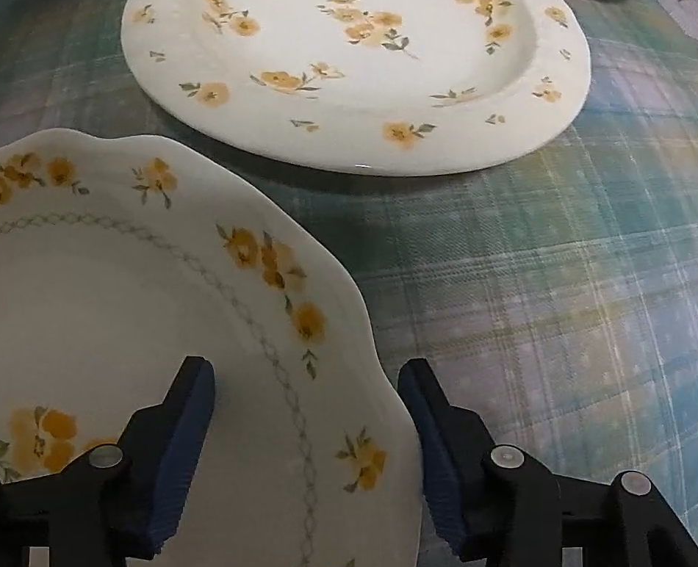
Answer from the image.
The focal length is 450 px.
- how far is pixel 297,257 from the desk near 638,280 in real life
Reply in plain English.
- The actual distance between the desk near 638,280 and pixel 297,257 is close to 0.142 metres.
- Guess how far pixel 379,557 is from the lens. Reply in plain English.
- By my estimate, pixel 379,557 is 0.091 metres from the camera.
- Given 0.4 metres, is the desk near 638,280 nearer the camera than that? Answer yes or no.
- Yes.
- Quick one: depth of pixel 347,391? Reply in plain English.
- Pixel 347,391 is at a depth of 0.106 metres.
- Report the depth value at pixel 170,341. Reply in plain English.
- By my estimate, pixel 170,341 is 0.125 metres from the camera.
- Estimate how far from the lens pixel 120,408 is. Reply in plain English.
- By my estimate, pixel 120,408 is 0.119 metres from the camera.
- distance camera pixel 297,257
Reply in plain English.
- From where the picture was taken, pixel 297,257 is about 0.112 metres away.
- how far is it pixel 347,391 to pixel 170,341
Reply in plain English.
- From pixel 347,391 to pixel 170,341 it is 0.056 metres.
